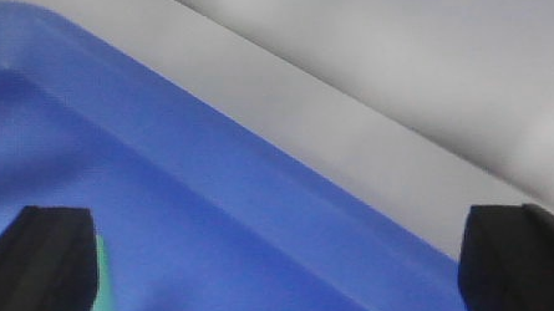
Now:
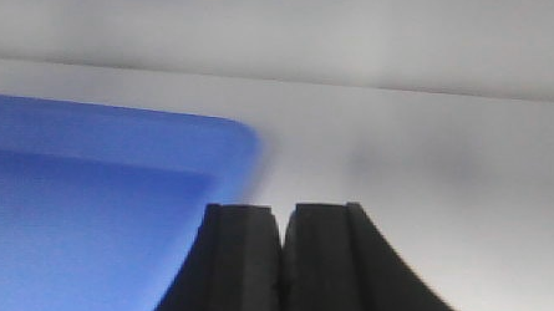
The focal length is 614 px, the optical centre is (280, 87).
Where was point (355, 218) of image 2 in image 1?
on the gripper
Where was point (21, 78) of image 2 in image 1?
[212, 68]
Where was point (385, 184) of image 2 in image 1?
out of view
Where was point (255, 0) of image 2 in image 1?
out of view
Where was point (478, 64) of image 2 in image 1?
out of view
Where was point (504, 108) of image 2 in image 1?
out of view
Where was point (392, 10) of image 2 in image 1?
out of view
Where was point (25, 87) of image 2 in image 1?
[216, 86]
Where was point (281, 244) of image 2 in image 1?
on the gripper
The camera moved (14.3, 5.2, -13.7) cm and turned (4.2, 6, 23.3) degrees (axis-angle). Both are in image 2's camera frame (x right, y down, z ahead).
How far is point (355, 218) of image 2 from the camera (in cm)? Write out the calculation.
Match in image 1: it moves with the camera, so can't triangulate
Estimated depth ≈ 11.0 cm
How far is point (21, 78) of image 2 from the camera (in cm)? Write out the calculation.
Match in image 1: (212, 68)
Lens distortion: small
With the camera's turn undone = (212, 68) rotated by (-4.2, -6, -23.3) degrees = (155, 154)
Parallax in x = 155 − 21 = 134 px
Pixels from centre = 155 − 280 = -125 px
Depth = (focal length × move right − pixels from centre × move ahead) ÷ parallax = (614 × 14.3 − (-125) × (-13.7)) ÷ 134 = (8780.2 − 1712.5) ÷ 134 = 7067.7 ÷ 134 = 52.7 cm
